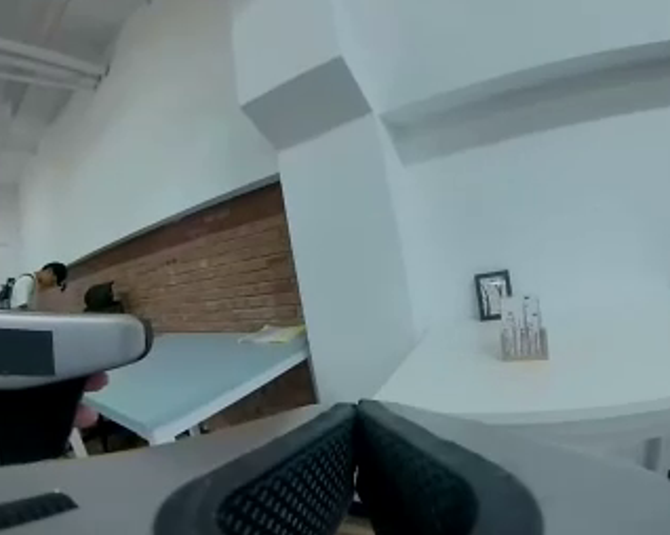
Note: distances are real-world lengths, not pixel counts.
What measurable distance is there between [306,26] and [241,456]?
1.108 metres

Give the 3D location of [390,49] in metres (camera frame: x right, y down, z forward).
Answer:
(0.173, -0.712, 0.894)

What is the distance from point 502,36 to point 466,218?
584mm

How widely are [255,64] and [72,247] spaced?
2.614 metres

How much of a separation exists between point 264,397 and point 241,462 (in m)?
1.656

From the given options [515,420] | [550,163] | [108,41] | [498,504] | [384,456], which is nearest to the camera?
[498,504]

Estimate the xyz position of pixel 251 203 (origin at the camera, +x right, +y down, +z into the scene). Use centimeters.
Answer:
(-40.1, -30.4, 148.9)

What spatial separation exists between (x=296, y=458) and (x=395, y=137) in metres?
1.133

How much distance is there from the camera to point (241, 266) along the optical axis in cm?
157.0

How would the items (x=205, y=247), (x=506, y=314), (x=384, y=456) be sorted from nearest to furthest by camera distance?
(x=384, y=456) → (x=506, y=314) → (x=205, y=247)

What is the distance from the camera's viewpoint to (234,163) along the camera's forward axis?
1.340m

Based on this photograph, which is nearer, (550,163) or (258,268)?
(550,163)

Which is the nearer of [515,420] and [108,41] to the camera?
[515,420]

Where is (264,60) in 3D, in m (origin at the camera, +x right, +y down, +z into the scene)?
(-0.246, -0.683, 0.927)

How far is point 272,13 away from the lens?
898 mm

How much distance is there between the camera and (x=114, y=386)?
0.974m

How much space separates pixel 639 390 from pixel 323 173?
1.007 metres

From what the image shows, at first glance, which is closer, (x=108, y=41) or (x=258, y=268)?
(x=258, y=268)

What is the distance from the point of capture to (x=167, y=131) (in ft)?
5.199

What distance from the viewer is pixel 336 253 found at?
1.052 m

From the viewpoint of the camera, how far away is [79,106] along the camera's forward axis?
231.1cm

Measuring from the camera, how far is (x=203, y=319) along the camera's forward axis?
1770 millimetres

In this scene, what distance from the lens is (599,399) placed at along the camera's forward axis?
15.73 inches
